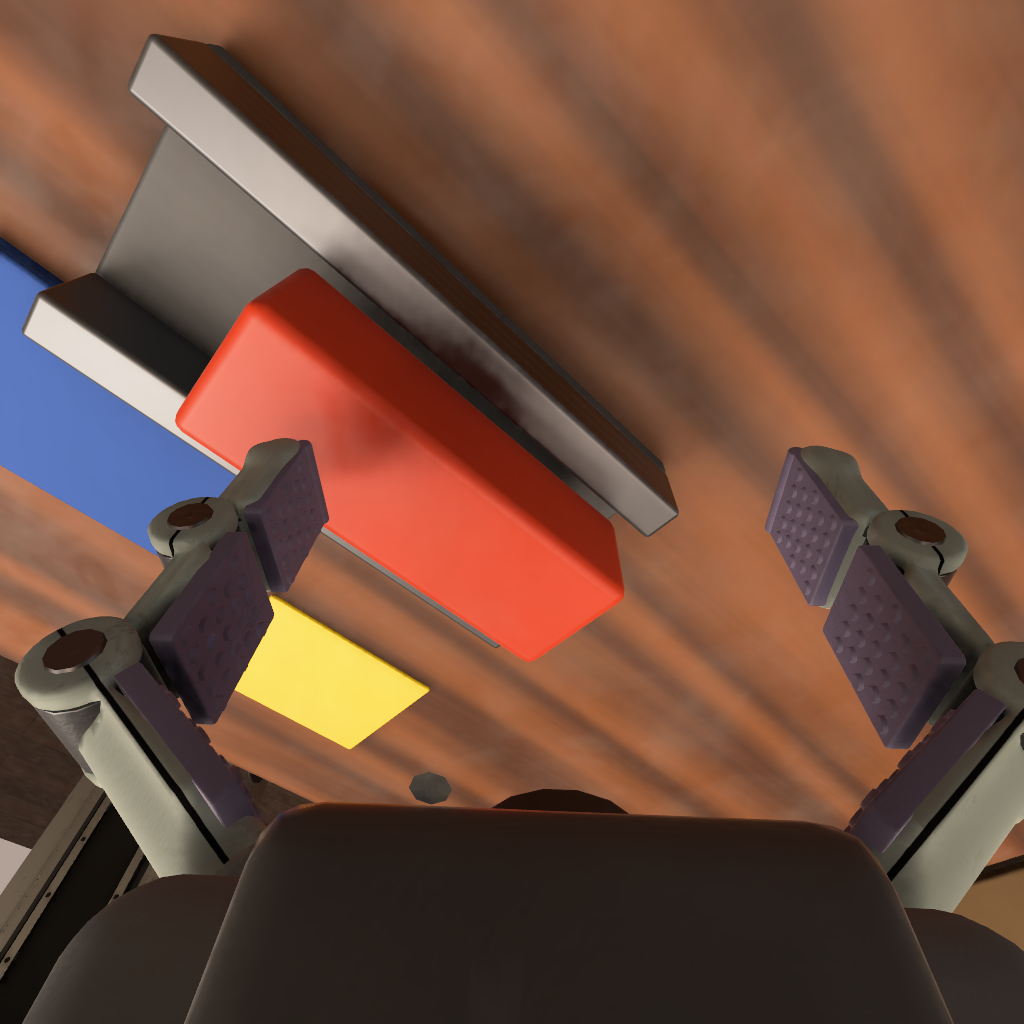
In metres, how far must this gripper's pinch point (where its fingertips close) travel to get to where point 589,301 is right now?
0.097

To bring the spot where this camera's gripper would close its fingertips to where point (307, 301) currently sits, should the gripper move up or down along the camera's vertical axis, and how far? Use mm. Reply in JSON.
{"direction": "up", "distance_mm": 46}

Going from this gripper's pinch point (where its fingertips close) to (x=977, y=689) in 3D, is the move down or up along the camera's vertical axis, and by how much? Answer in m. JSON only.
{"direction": "down", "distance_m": 0.031}

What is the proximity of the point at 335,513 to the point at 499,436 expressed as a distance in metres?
0.055

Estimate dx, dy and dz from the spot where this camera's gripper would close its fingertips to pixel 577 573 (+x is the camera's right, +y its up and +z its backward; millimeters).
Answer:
(12, -25, -34)

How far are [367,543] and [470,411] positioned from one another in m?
0.050

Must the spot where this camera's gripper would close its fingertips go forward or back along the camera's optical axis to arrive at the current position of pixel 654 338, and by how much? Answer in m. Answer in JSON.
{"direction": "forward", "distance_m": 0.074}

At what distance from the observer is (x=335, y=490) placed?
161 millimetres

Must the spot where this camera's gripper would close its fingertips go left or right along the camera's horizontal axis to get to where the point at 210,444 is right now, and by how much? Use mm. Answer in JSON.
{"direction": "left", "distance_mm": 86}

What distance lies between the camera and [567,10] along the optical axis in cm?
16.3

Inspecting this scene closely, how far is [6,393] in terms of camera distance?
0.227m

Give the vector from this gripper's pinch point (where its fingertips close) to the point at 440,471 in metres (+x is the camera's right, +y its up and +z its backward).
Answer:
(-0.027, 0.004, -0.016)

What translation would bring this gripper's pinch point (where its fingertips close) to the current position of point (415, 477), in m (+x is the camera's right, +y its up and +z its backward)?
(-0.033, 0.002, -0.018)

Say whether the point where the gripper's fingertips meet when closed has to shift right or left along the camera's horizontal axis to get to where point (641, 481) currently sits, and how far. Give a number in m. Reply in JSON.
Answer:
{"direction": "right", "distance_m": 0.037}

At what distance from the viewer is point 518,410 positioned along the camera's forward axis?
7.51 inches

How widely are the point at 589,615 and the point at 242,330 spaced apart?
123 millimetres

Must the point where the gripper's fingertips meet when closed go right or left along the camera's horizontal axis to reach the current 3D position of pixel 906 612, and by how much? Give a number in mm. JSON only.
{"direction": "right", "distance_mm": 52}

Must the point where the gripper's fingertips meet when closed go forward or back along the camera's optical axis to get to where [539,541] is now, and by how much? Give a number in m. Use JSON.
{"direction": "forward", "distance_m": 0.028}

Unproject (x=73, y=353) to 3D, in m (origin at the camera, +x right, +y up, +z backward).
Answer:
(-0.138, 0.050, -0.186)

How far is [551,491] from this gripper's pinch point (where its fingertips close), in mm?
47
